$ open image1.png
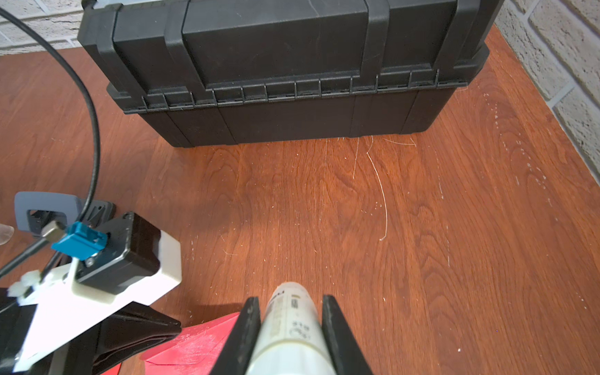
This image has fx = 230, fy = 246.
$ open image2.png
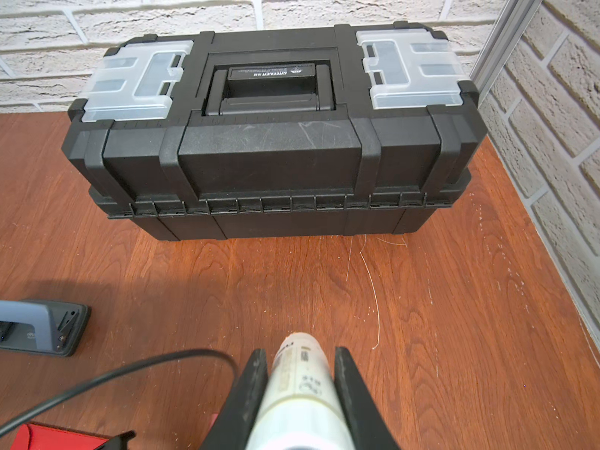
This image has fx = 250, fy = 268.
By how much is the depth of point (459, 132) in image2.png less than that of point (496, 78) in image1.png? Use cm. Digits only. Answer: 14.1
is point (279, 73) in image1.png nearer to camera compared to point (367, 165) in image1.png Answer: yes
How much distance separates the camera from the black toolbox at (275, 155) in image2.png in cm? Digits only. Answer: 22.8
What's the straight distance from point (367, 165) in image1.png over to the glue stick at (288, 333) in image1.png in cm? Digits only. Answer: 27.7
